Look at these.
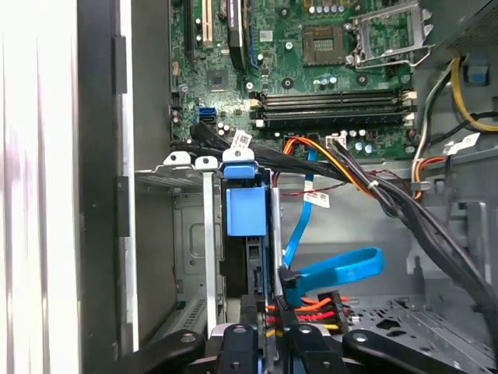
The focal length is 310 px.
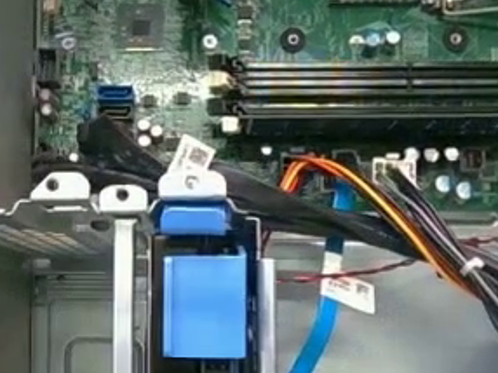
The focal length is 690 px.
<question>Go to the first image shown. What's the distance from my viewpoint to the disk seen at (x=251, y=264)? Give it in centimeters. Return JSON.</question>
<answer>{"value_cm": 17.3}</answer>
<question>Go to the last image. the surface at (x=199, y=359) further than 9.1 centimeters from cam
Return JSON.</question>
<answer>{"value": true}</answer>
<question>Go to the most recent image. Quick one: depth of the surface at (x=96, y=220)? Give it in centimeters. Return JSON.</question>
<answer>{"value_cm": 19.4}</answer>
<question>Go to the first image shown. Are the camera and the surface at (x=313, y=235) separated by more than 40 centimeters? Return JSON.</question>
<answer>{"value": false}</answer>
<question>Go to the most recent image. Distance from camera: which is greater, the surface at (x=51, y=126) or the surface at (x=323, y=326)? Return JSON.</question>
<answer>{"value": "surface at (x=51, y=126)"}</answer>
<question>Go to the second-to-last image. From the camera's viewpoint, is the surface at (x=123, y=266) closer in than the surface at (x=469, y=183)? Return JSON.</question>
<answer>{"value": true}</answer>
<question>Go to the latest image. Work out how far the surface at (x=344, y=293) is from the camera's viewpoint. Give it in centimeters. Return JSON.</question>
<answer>{"value_cm": 27.1}</answer>
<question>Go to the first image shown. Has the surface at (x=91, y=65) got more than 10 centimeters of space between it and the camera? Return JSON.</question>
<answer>{"value": true}</answer>
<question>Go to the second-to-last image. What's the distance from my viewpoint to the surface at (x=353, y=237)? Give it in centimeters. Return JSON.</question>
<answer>{"value_cm": 32.2}</answer>
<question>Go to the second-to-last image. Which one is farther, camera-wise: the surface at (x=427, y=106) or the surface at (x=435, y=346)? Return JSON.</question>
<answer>{"value": "surface at (x=427, y=106)"}</answer>
